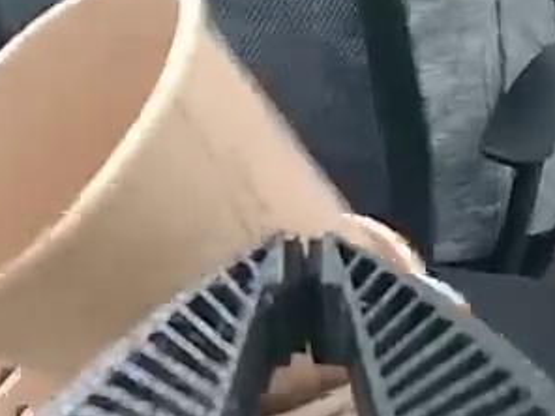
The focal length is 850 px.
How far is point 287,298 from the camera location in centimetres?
12.7

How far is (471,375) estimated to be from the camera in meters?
0.10

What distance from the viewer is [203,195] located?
0.14 meters

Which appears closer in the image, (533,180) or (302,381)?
(302,381)

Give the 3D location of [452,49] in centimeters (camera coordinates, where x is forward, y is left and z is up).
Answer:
(75.0, -15.8, 14.3)

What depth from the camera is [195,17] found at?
141 millimetres

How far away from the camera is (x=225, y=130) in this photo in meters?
0.14

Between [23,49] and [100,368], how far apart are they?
0.344 feet

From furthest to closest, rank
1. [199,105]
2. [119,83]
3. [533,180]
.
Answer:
[533,180], [119,83], [199,105]

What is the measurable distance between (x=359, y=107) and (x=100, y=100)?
47.1cm

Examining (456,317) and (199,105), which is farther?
(199,105)

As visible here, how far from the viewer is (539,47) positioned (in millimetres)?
867

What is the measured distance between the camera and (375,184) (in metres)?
0.70

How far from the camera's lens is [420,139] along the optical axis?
2.141ft

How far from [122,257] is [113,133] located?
65 millimetres

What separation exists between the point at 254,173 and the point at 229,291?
0.104ft

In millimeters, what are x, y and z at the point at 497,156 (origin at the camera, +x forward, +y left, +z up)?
(726, -192, 44)

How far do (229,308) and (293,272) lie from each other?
0.01 m

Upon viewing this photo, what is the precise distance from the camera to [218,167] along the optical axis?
5.51 inches

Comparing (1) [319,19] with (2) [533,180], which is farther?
(2) [533,180]

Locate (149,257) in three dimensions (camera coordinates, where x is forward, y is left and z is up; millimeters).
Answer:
(139, 20, -8)

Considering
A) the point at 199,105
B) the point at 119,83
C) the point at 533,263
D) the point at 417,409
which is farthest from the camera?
the point at 533,263

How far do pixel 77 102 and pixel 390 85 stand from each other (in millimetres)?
453
